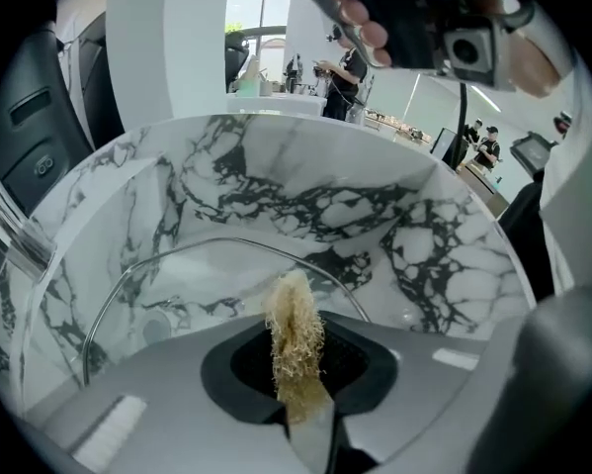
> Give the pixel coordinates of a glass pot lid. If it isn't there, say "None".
None
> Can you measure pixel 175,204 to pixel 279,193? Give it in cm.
16.4 cm.
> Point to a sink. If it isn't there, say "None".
331,202
